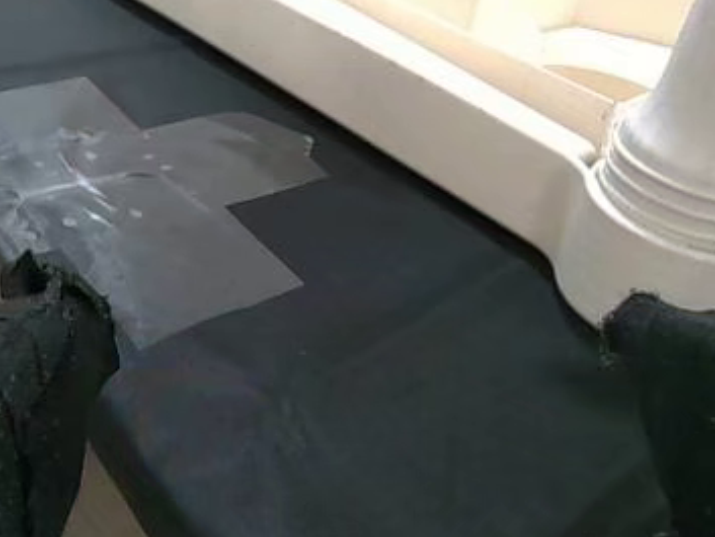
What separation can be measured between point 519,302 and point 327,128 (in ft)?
0.34

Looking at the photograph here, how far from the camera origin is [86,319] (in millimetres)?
98

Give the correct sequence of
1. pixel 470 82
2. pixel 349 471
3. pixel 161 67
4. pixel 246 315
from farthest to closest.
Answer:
pixel 161 67 → pixel 470 82 → pixel 246 315 → pixel 349 471

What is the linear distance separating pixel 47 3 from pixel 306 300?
0.723 feet

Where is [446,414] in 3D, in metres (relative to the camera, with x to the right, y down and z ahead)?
(0.020, 0.034, 0.195)

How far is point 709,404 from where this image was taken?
0.291 feet

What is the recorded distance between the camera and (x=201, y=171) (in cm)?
26.2

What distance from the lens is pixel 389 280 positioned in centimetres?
23.3

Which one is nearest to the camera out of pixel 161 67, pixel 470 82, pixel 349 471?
pixel 349 471

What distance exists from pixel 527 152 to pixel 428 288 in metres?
0.05

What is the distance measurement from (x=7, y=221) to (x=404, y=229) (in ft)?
0.38

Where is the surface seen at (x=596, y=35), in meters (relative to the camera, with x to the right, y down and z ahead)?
(0.126, -0.123, 0.433)

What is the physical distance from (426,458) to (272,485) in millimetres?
35

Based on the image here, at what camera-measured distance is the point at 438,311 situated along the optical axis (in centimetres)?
22.5

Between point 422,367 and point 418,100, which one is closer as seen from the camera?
point 422,367

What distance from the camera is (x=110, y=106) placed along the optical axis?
28.7 centimetres

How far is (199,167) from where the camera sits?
0.26 m

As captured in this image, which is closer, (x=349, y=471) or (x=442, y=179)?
(x=349, y=471)

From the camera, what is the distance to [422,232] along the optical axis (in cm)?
25.4

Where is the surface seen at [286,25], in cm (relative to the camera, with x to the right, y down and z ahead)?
(-2.6, -8.9, 29.5)

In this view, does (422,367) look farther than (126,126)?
No

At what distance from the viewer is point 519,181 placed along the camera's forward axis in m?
0.25

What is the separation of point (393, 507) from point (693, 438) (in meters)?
0.09
